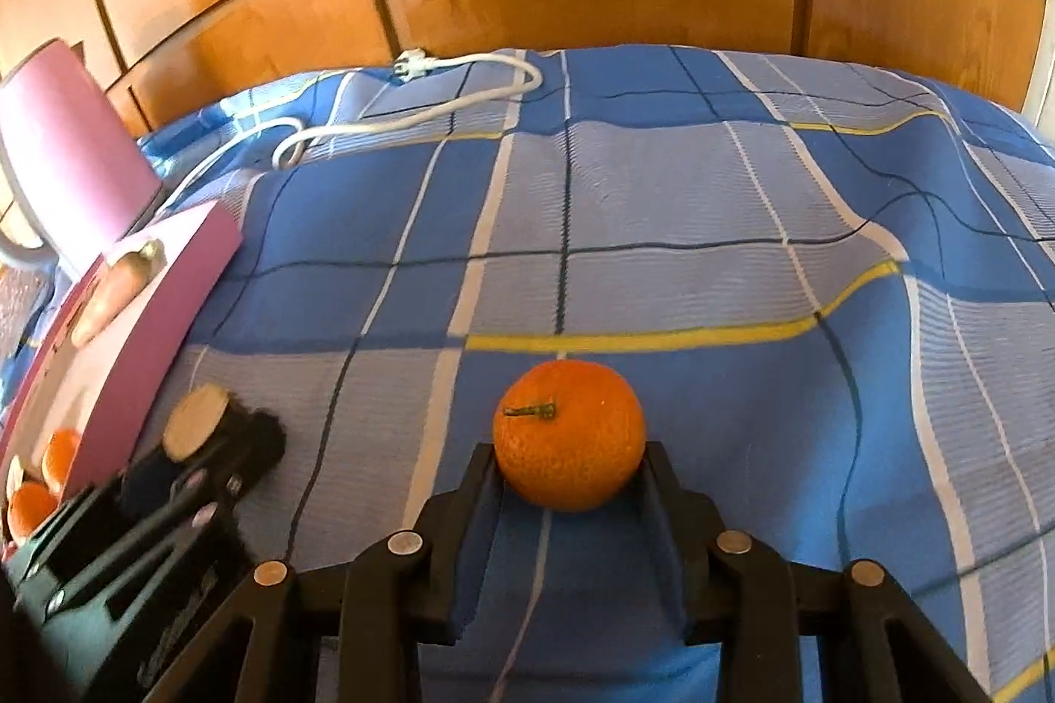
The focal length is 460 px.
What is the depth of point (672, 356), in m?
0.150
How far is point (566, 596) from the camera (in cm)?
10.4
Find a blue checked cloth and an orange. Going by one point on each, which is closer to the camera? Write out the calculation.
Blue checked cloth: pixel (881, 329), depth ≈ 13.2 cm
Orange: pixel (570, 433), depth ≈ 10.5 cm
Depths: 10.5 < 13.2
Closer: orange
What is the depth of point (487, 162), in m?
0.242
